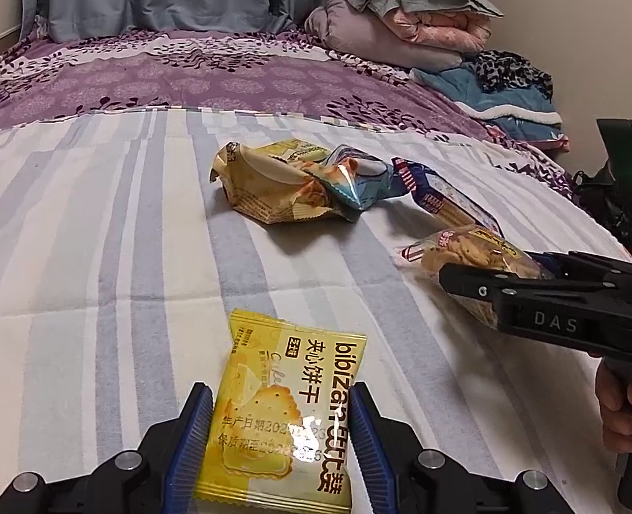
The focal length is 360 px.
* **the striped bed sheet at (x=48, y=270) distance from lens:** 173 millimetres
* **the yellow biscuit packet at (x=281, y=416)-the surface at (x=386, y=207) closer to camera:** the yellow biscuit packet at (x=281, y=416)
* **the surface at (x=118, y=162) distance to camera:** 299 millimetres
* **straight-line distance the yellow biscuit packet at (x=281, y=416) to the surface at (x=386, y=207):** 228 millimetres
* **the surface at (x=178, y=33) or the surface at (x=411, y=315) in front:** the surface at (x=411, y=315)
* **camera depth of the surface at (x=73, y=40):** 898 millimetres
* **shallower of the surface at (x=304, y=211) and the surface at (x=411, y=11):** the surface at (x=304, y=211)
